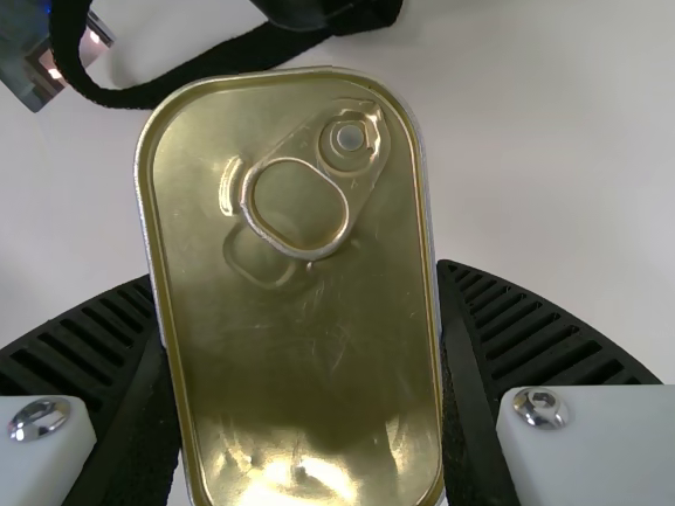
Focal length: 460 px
From the lens, the surface at (309,416) is about 9.0 cm away.
In this image, the depth of the surface at (259,494) is roughly 9.1 cm.
The surface at (34,260) is at a depth of 24.3 cm.
